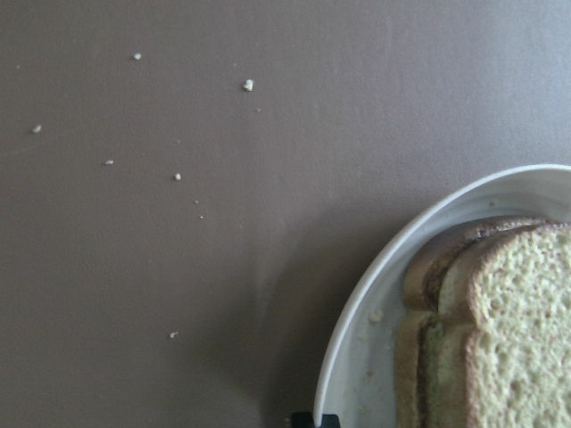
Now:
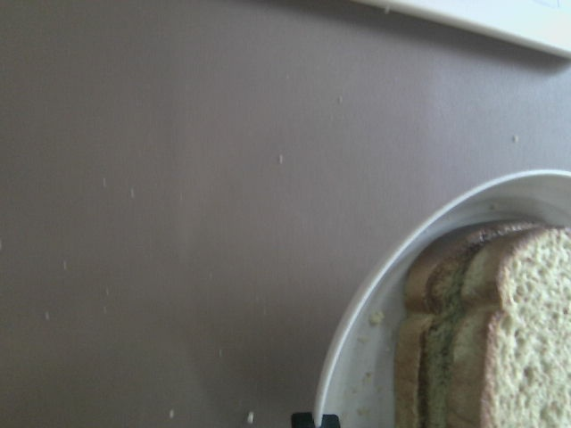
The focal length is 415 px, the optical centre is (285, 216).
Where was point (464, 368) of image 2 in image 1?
moved
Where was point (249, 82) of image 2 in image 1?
out of view
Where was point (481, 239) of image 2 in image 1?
moved
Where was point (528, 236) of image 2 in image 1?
moved
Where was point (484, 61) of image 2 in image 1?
out of view
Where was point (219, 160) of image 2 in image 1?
out of view
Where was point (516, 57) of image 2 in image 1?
out of view
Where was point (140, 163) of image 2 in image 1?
out of view
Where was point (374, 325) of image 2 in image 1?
moved
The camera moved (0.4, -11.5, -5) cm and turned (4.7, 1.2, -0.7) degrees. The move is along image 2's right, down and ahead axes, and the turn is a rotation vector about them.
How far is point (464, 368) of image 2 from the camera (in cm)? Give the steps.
In image 1: it moved, so can't triangulate
Depth ≈ 14.6 cm
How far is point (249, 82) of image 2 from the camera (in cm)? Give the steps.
In image 1: out of view, so can't triangulate
Depth ≈ 21.2 cm
